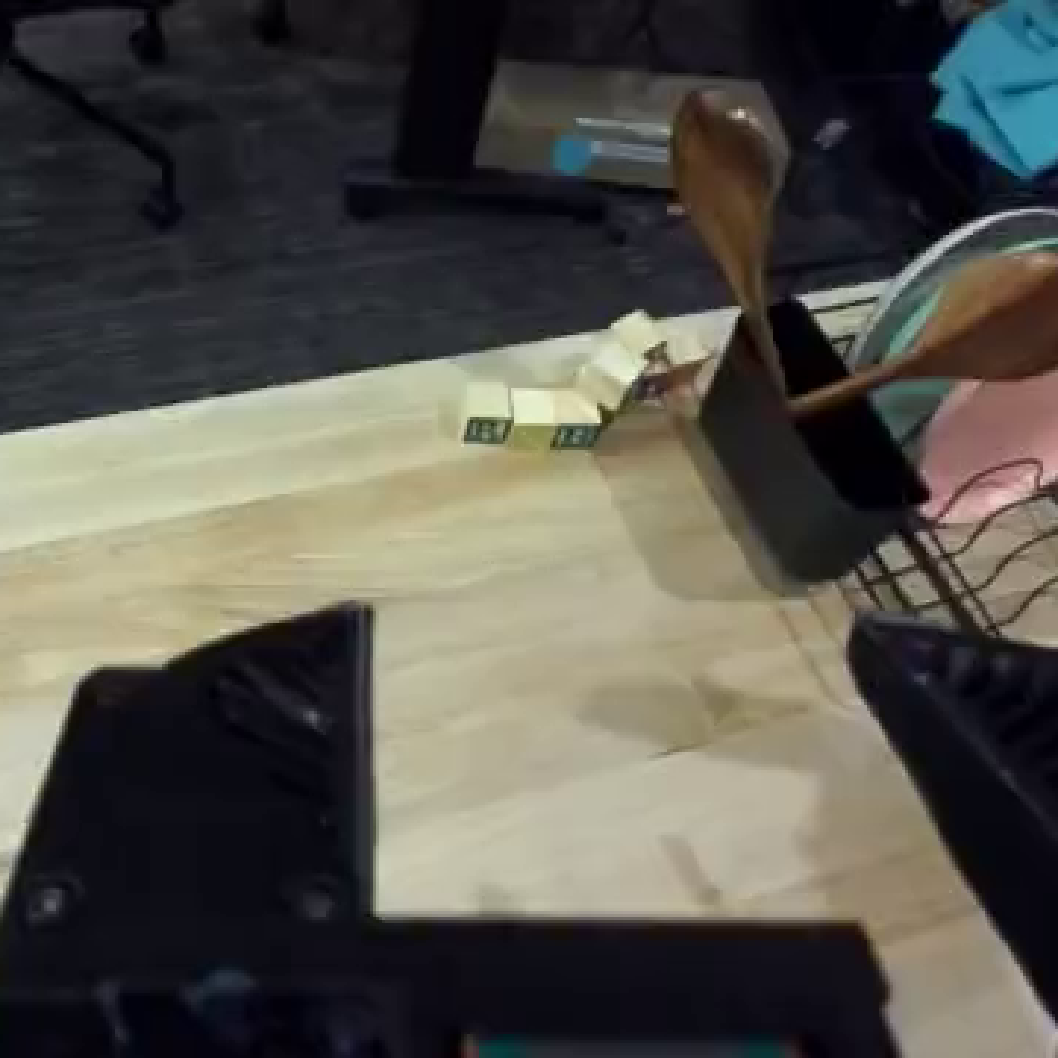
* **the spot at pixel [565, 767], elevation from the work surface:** 0.0 cm
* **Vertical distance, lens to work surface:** 59.9 cm
